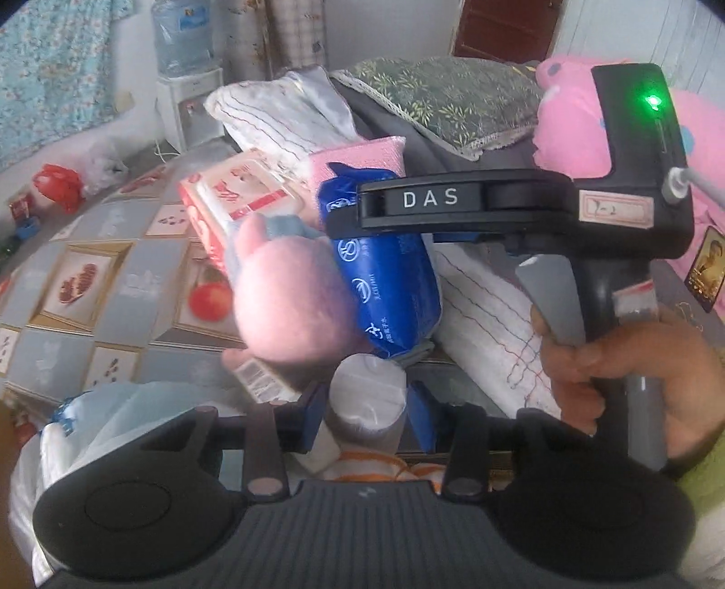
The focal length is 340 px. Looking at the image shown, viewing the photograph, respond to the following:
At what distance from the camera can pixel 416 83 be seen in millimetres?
446

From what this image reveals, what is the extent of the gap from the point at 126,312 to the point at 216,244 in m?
0.118

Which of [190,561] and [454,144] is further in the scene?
[454,144]

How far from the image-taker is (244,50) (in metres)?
1.218

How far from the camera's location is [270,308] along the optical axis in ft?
0.663

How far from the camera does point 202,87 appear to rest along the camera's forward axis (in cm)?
115.0

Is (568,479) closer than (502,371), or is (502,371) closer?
(568,479)

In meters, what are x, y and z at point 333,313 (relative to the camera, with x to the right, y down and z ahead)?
(-0.019, 0.001, 0.211)

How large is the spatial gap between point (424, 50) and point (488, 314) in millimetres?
2541

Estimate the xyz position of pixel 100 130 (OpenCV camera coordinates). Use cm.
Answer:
(-125.3, -85.7, 106.6)

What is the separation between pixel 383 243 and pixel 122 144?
1.777 meters

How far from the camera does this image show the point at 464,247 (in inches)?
10.89

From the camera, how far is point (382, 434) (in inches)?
7.62

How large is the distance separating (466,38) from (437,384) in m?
2.747

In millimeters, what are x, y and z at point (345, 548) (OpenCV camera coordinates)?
(-3, 38, 45)

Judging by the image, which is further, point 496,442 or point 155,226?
point 155,226

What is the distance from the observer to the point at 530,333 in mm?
233

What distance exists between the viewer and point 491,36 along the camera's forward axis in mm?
1721

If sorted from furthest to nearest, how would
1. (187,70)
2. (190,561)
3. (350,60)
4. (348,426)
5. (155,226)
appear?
(350,60), (187,70), (155,226), (348,426), (190,561)

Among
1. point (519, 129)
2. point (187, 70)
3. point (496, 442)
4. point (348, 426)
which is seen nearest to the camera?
point (496, 442)

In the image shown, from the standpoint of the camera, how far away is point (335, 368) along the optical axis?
218mm

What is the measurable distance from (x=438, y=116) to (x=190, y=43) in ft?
4.373

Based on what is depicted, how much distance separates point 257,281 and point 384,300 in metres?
0.080
